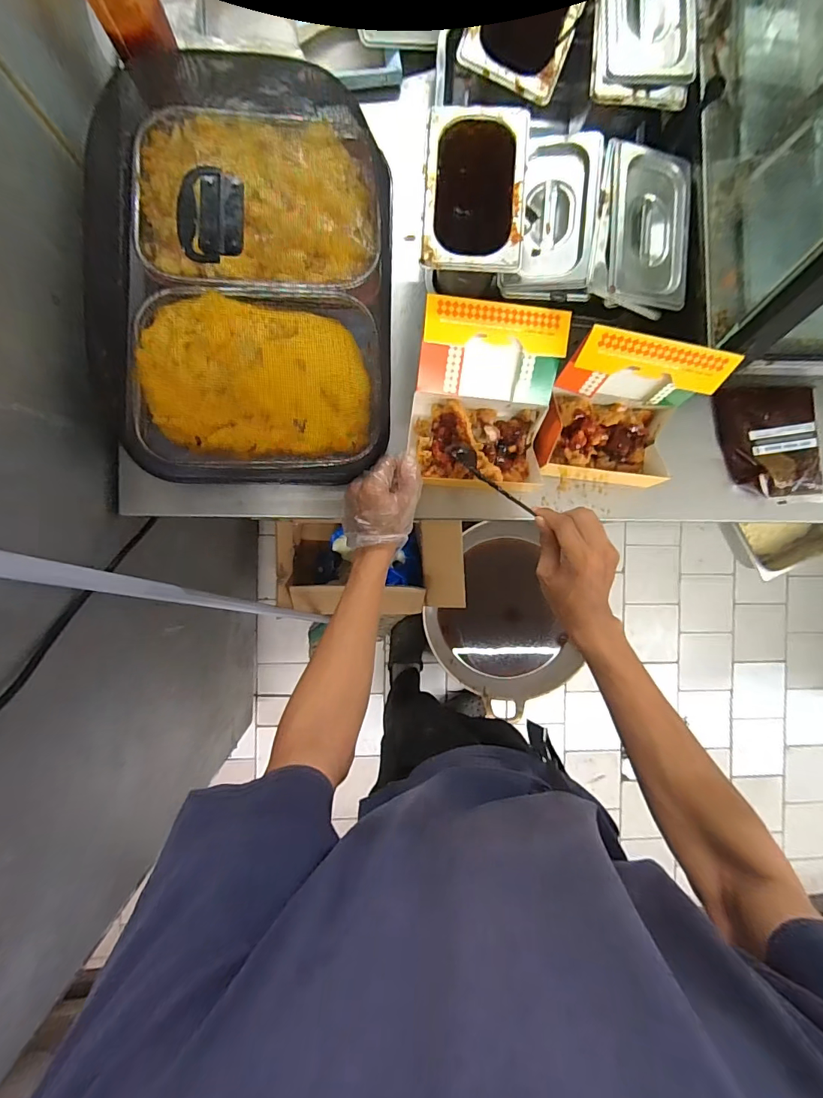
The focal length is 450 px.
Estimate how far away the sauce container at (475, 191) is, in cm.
55.3
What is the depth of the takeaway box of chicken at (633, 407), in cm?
58.2
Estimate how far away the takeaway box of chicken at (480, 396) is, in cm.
58.4
